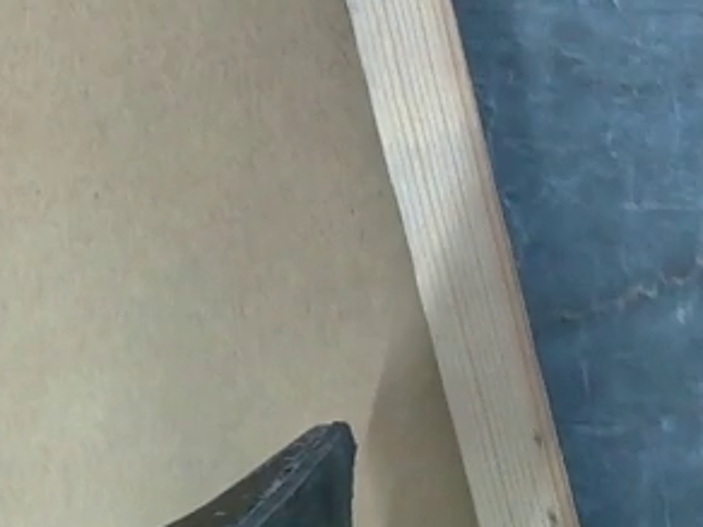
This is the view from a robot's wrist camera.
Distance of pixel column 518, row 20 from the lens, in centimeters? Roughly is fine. 17 centimeters.
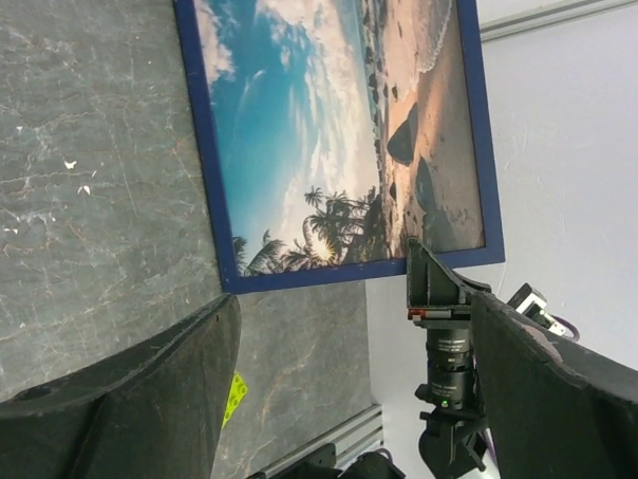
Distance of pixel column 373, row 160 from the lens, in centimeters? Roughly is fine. 51 centimeters.
